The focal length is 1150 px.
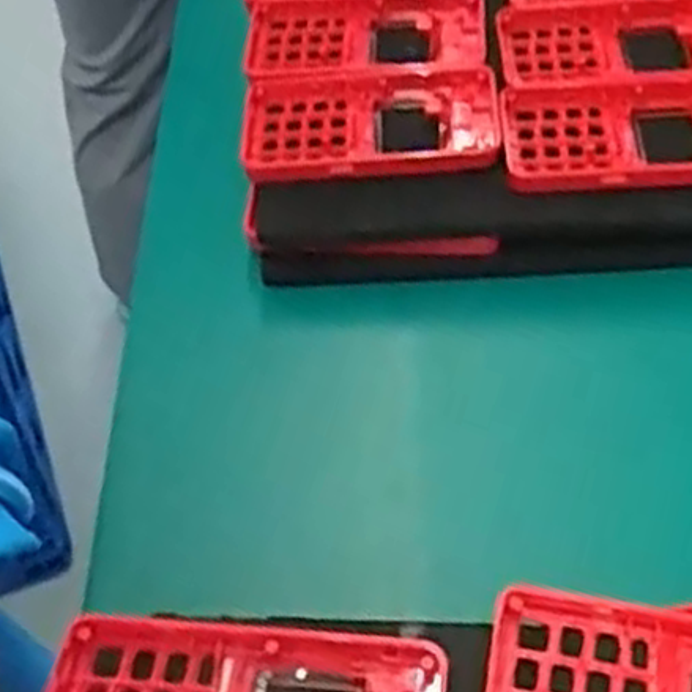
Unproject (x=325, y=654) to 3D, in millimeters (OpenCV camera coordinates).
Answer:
(-6, 97, 366)

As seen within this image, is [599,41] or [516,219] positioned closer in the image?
[516,219]

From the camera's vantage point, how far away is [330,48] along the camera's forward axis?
0.60 meters

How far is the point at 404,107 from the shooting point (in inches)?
22.55

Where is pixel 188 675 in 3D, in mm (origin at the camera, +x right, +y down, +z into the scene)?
(-51, 105, 376)

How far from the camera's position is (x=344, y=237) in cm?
54.1

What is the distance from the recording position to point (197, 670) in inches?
14.81

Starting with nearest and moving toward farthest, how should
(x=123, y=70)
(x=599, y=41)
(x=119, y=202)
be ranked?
1. (x=599, y=41)
2. (x=123, y=70)
3. (x=119, y=202)

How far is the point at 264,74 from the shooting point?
0.59m

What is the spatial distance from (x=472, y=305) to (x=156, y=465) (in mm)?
171

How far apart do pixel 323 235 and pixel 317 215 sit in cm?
1.0

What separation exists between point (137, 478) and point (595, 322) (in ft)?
0.77

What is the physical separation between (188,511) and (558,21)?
1.042ft

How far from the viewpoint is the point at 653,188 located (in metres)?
0.52

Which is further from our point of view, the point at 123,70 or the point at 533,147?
the point at 123,70

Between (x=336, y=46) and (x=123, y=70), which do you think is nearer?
(x=336, y=46)

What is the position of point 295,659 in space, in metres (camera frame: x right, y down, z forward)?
(-0.016, 0.099, 0.368)

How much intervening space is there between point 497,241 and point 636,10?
0.551ft

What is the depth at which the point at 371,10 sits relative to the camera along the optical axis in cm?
61.4

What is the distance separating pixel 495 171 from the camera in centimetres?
53.4

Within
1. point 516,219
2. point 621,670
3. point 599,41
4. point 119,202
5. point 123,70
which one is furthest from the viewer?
point 119,202

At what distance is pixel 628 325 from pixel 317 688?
10.25 inches

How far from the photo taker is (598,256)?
0.55 m
